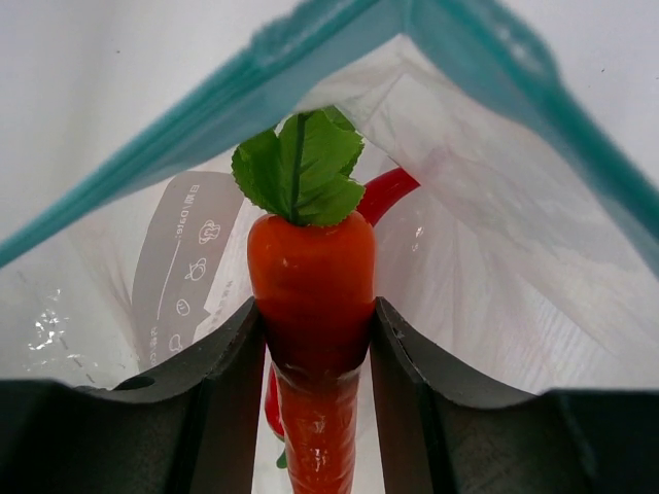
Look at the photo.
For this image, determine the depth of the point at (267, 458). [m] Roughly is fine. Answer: 0.07
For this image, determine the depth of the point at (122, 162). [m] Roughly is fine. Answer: 0.26
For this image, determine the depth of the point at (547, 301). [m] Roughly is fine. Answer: 0.20
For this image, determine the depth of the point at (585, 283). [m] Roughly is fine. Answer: 0.20
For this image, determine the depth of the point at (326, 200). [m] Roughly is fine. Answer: 0.11
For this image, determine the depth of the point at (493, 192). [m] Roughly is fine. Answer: 0.21
